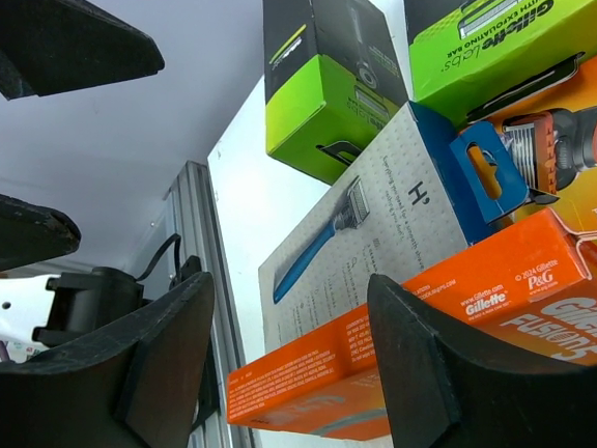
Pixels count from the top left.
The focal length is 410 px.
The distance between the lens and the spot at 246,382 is 202 mm.
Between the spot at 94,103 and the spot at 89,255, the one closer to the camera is the spot at 94,103.
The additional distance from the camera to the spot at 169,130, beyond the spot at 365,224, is 380 mm.
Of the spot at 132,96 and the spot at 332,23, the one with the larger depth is the spot at 132,96.
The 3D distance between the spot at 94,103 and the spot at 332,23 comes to 403 mm.
